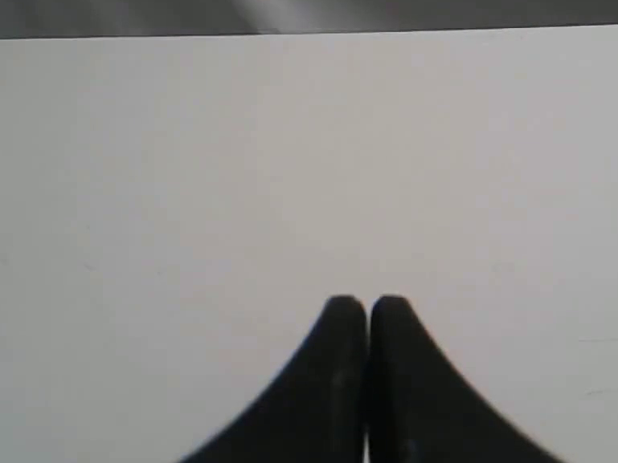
Operator: How much farther away does the point at (x=289, y=138) sit than the point at (x=518, y=276)? (Unit: cm)
Robot: Approx. 12.4 centimetres.
Operator: How much farther away does the point at (x=276, y=140) sit than the point at (x=234, y=355)? (Unit: cm)
Robot: Approx. 16.4 centimetres.
Operator: How much farther away does the point at (x=152, y=126) sit than the point at (x=118, y=270)? (Unit: cm)
Robot: Approx. 12.7 centimetres.
Operator: how far away is the point at (x=398, y=269) from the camera in this shot
(Unit: cm)
Robot: Approx. 40.4 centimetres.
Operator: Distance of the point at (x=398, y=269) relative to the point at (x=518, y=276)? (Unit: cm)
Robot: Approx. 6.8 centimetres.
Operator: Distance of the point at (x=234, y=355) relative to the point at (x=118, y=270)? (Unit: cm)
Robot: Approx. 9.4 centimetres.
